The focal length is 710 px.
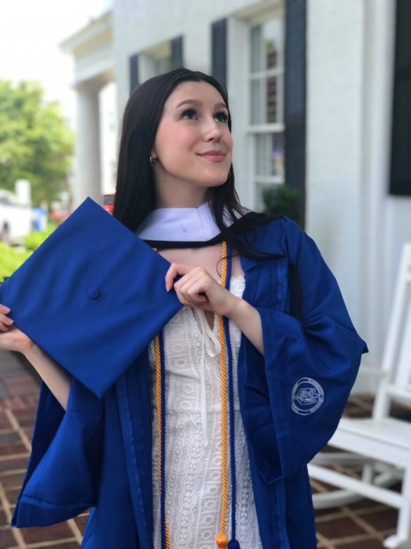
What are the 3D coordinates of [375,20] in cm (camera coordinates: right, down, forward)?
(104, -154, 431)

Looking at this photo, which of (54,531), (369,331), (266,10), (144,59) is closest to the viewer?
(54,531)

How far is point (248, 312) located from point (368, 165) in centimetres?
342

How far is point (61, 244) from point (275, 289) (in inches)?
16.1

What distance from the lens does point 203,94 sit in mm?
1354

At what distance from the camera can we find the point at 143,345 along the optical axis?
48.6 inches

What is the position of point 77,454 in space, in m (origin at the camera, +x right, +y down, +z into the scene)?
(-0.23, 0.32, 1.26)

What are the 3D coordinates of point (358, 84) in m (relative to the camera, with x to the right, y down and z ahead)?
(0.94, -1.17, 4.35)

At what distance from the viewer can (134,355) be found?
1.23m

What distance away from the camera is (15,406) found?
458cm

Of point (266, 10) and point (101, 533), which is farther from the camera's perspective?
point (266, 10)

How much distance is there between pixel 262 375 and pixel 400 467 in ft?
6.16

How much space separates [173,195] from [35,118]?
37290 mm

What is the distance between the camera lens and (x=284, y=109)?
5.13 metres

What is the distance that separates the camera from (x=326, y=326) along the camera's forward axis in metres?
1.32

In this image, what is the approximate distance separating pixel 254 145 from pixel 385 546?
12.4 feet

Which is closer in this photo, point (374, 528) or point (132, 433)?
point (132, 433)

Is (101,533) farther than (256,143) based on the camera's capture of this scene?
No

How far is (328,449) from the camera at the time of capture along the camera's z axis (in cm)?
379

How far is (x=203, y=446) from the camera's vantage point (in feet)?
4.44

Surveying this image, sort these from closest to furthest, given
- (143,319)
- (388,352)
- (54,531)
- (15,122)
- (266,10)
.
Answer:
(143,319), (54,531), (388,352), (266,10), (15,122)

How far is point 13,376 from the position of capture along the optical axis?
5.34m

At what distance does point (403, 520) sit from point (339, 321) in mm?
1674
